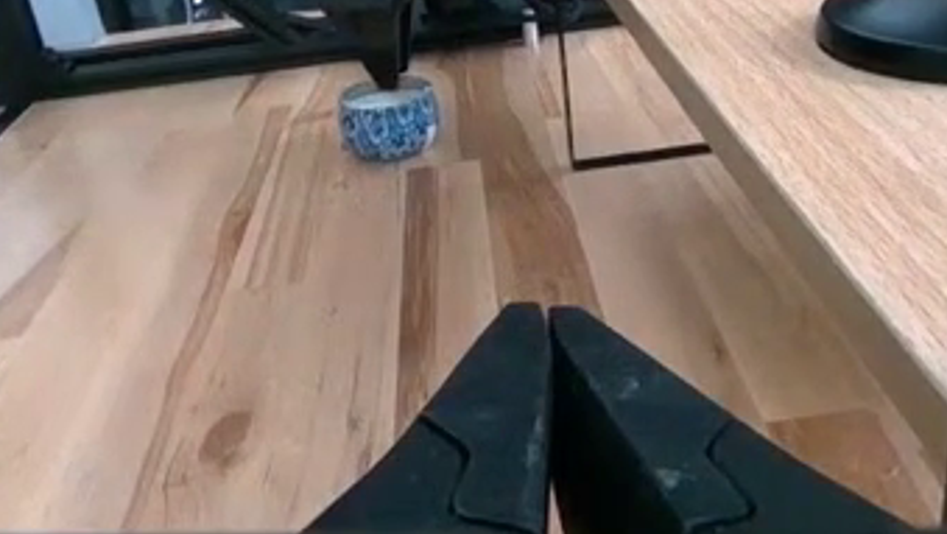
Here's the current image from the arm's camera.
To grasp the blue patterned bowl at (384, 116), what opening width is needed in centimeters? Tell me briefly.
The width across the blue patterned bowl at (384, 116) works out to 4.2 cm.
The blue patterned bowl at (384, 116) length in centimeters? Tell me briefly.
In real life, the blue patterned bowl at (384, 116) is about 5.9 cm long.
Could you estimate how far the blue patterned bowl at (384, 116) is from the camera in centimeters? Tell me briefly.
Measured from the camera, the blue patterned bowl at (384, 116) is 54.2 cm away.
